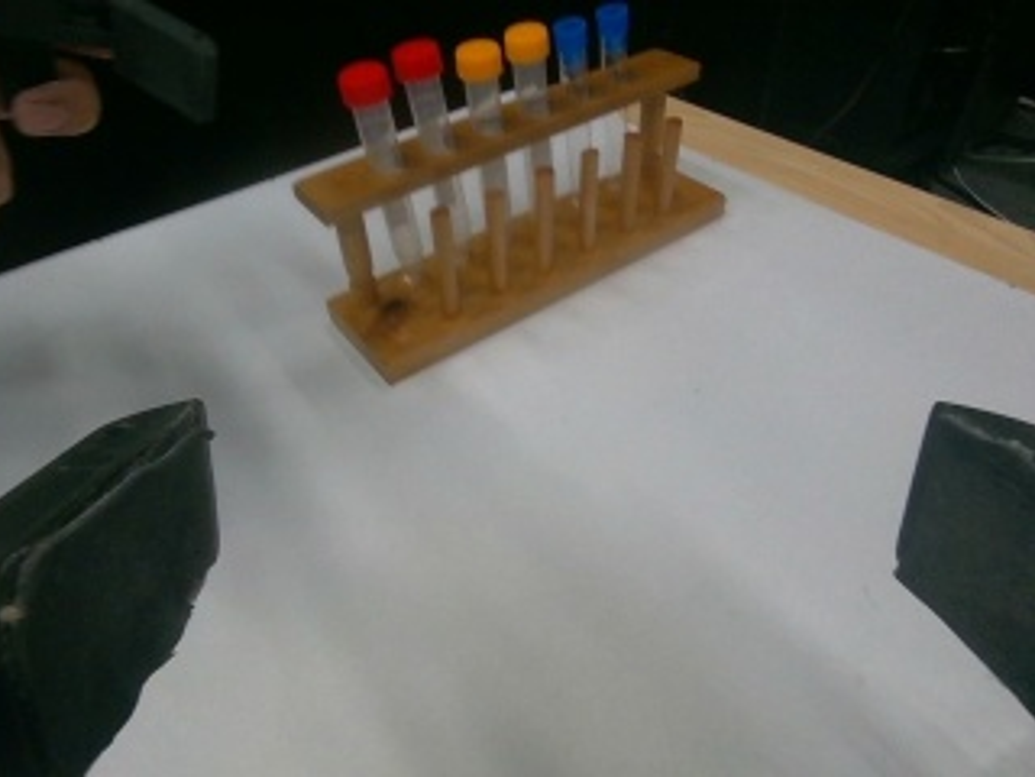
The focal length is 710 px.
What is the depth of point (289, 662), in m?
0.249
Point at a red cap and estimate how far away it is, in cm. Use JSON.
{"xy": [354, 85], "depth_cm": 31.0}
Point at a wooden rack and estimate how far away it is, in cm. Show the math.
Pixel: (425, 309)
Opposite edges: (351, 278), (676, 151)
Span in the image = sqrt((676 - 351)^2 + (278 - 151)^2) = 349 px
Real span ≈ 19.3 cm
Distance = focal length * real span / span in the image = 710 * 19.3 / 349 = 39.3 cm
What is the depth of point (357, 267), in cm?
35.2
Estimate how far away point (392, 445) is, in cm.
31.9
